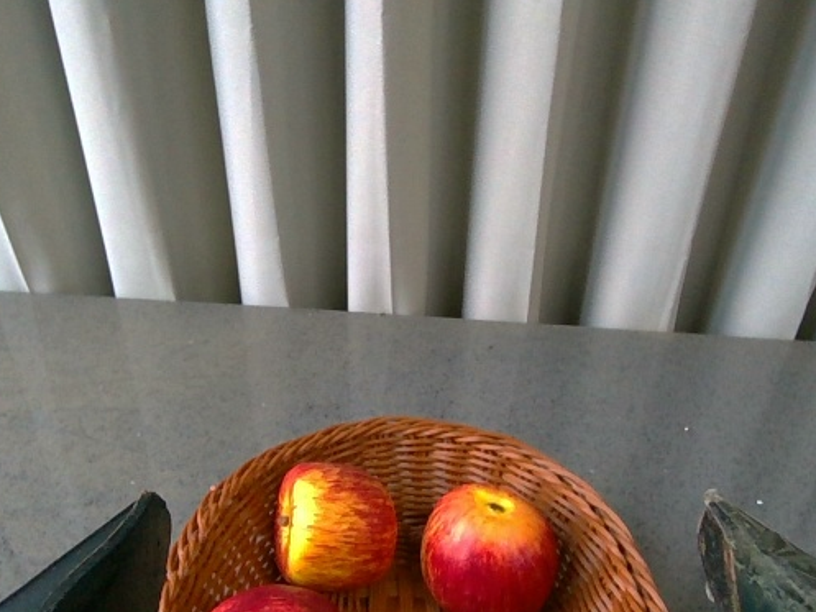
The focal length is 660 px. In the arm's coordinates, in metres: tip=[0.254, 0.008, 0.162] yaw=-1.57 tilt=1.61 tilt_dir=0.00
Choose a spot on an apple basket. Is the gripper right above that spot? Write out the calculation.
Apple basket: at (632, 609)
Going straight down, the gripper lands: below the picture
Gap right in the picture: about 0.116 m
Gap up in the picture: about 0.133 m
Picture right, in the arm's axes = (cos(yaw), sin(yaw)) = (cos(-1.57), sin(-1.57)) = (0.001, -1.000)
Picture up, in the arm's axes = (-sin(yaw), cos(yaw)) = (1.000, 0.001)
Move = gap right * picture right + gap up * picture up = 0.116 * (0.001, -1.000) + 0.133 * (1.000, 0.001) = (0.133, -0.116) m
Goal = tip + move = (0.254, 0.008) + (0.133, -0.116) = (0.387, -0.108) m
Length of the move = sqrt(0.133^2 + (-0.116)^2) = 0.176 m
Lined up (within 0.02 m)? 0.176 >= 0.02, so no
